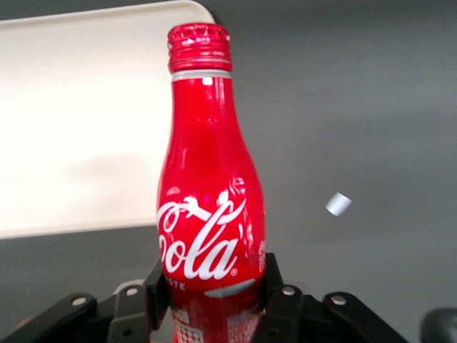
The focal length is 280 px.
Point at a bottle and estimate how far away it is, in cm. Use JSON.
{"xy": [210, 199], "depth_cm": 10.9}
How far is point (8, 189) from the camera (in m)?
0.37
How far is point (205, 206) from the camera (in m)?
0.11
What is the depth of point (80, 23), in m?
0.32
